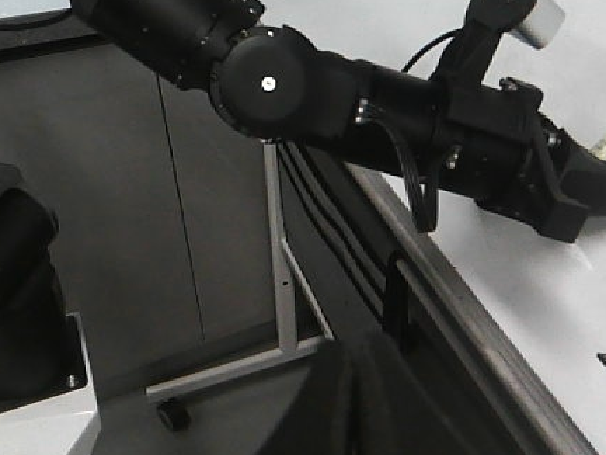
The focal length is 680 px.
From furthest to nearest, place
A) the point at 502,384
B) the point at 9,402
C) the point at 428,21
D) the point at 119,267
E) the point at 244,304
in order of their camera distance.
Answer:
the point at 244,304 > the point at 119,267 > the point at 428,21 > the point at 9,402 > the point at 502,384

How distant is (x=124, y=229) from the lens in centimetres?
120.5

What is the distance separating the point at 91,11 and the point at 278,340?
1.180m

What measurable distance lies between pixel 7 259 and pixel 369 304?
412 millimetres

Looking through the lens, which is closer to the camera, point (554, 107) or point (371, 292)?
point (554, 107)

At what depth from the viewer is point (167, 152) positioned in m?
1.131

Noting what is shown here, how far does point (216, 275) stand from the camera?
4.338 feet

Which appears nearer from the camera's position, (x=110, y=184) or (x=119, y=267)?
(x=110, y=184)

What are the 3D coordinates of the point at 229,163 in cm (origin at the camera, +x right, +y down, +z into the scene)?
(-12.4, -10.8, 117.3)

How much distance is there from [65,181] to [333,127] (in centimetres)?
87.2

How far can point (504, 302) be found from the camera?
44.7 centimetres

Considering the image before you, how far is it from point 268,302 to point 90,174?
0.447m

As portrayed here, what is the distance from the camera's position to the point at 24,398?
0.540 m

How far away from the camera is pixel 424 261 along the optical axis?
507 mm

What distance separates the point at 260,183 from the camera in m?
1.213

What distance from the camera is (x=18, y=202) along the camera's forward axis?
0.495m

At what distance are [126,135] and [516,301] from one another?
79.4cm

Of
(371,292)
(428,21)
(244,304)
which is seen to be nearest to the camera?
(428,21)

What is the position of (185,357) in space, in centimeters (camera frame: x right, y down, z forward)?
(-23.6, 26.2, 143.3)

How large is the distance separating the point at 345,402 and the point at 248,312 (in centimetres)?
132.1

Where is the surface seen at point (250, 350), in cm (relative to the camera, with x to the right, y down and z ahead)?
(-10.9, 25.6, 146.3)

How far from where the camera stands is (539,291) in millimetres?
428

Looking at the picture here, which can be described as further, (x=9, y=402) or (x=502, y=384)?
(x=9, y=402)
